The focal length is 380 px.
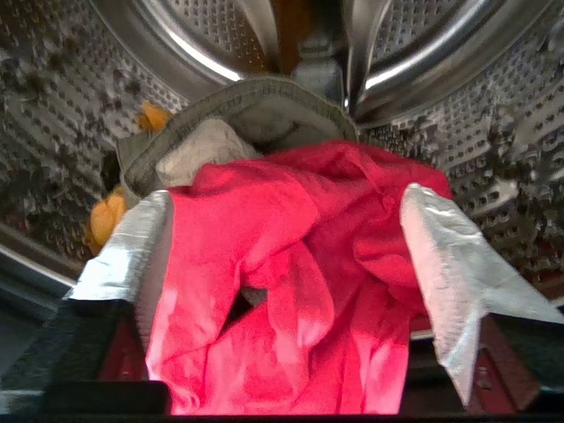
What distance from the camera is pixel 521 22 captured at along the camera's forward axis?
1.346 ft

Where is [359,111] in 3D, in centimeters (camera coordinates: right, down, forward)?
(11.4, -15.1, 57.5)

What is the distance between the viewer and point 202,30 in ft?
1.747

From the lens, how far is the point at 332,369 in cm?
21.3

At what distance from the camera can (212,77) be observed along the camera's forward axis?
556 millimetres

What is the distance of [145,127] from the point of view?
462mm

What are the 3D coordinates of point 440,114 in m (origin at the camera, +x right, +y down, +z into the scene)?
(0.196, -0.120, 0.479)

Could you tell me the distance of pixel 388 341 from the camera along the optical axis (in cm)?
22.5

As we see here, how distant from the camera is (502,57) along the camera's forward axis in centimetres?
42.5

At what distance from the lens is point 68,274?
24.4cm

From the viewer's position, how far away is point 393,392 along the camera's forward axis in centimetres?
20.9

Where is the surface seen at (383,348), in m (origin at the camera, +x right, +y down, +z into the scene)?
(0.059, 0.080, 0.223)
